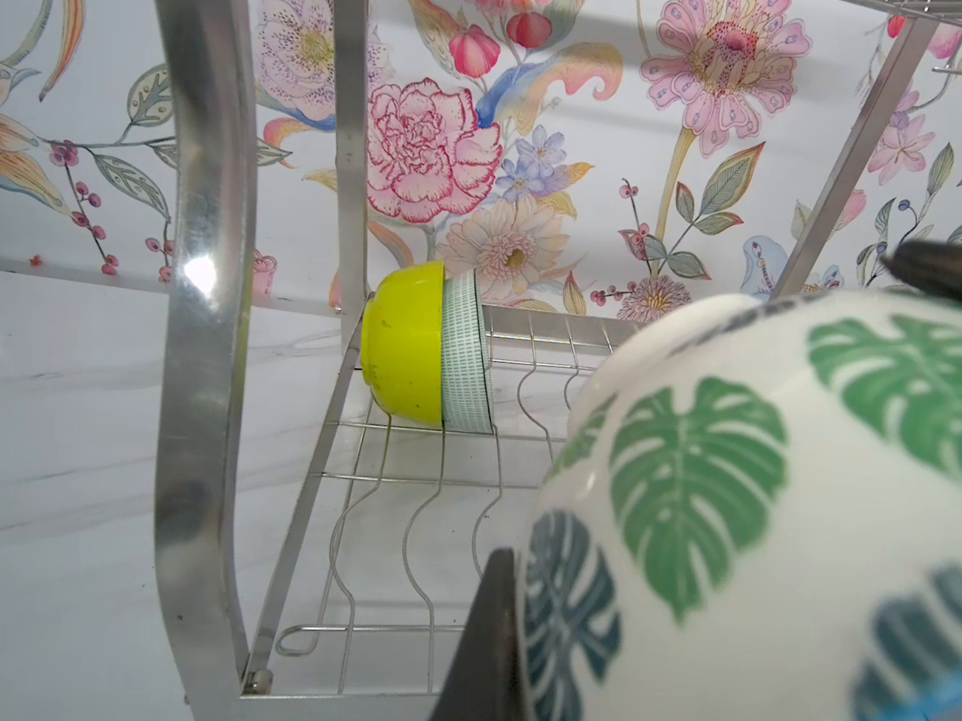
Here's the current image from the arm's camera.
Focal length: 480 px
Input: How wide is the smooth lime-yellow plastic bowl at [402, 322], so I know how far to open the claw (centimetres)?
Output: roughly 5.3 cm
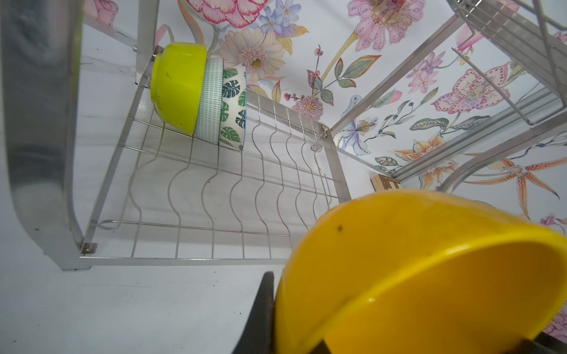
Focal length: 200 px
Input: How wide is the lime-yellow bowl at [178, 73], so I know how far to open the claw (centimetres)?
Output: roughly 5.9 cm
